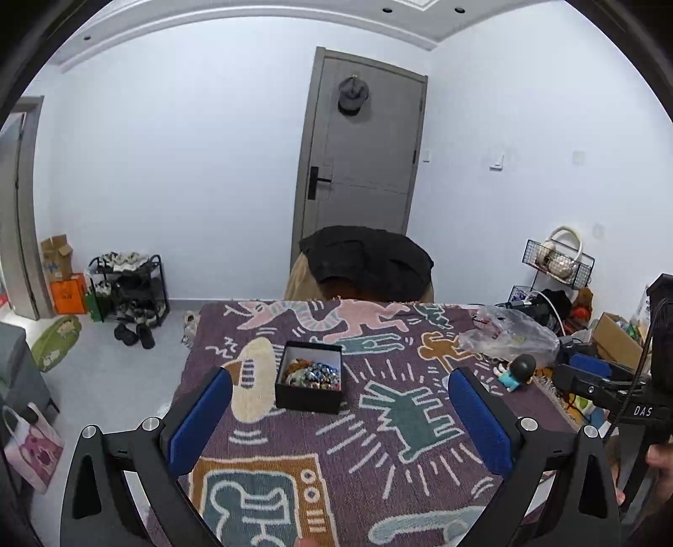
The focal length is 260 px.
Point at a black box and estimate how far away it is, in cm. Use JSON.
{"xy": [293, 397], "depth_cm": 37.4}
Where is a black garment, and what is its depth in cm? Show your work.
Location: (382, 263)
Edges: (299, 244), (430, 277)
Span in the image = sqrt((430 - 299)^2 + (277 - 244)^2) = 135 px
True span: about 48.5 cm
Depth = focal length * true span / span in the image = 260 * 48.5 / 135 = 93.4 cm
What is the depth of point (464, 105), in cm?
114.2
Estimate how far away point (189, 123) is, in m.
1.248
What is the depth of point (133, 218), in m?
1.406
